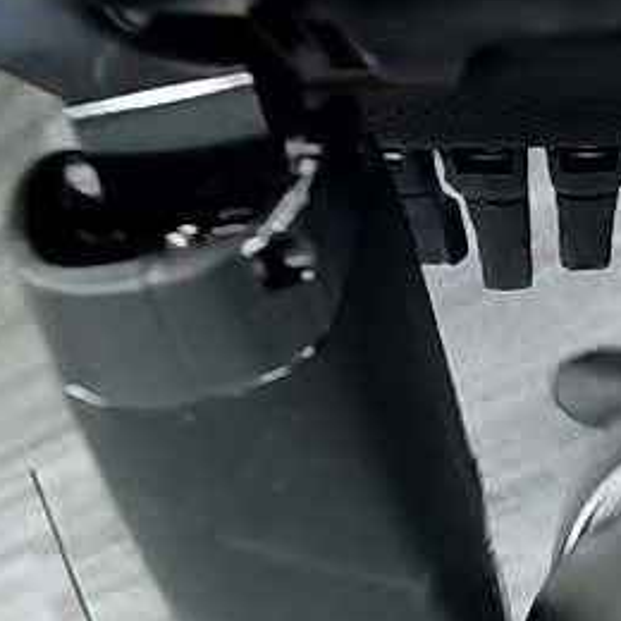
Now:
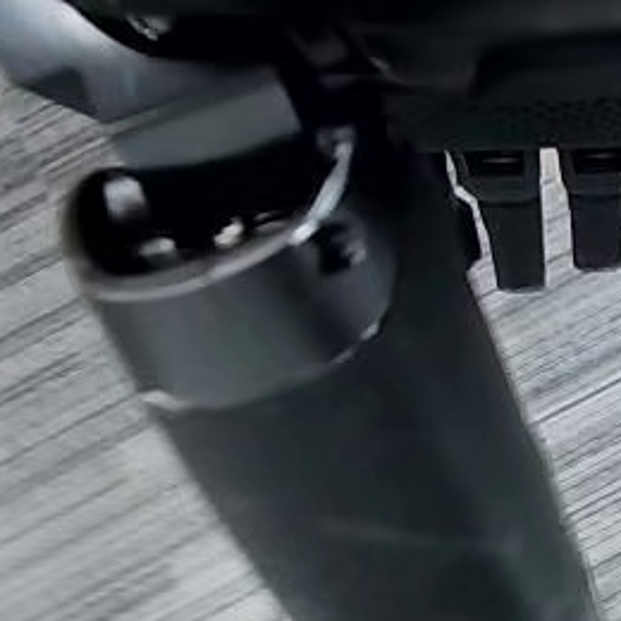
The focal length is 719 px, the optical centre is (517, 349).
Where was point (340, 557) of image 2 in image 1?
on the gripper
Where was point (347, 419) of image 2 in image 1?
on the gripper
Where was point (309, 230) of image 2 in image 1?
moved
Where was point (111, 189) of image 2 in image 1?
on the gripper
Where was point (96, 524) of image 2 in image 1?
hidden
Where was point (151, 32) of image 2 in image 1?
on the gripper
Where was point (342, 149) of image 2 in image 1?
on the gripper
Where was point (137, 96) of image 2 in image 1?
on the gripper
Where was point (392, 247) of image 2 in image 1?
on the gripper
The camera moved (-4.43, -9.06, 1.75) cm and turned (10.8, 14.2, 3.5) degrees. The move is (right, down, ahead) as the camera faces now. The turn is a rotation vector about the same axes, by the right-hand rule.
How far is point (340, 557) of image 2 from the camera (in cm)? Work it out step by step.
Same point in image 1: it moves with the camera, so can't triangulate
Estimated depth ≈ 7.3 cm
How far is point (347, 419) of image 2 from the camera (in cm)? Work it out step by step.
Same point in image 1: it moves with the camera, so can't triangulate
Estimated depth ≈ 6.7 cm
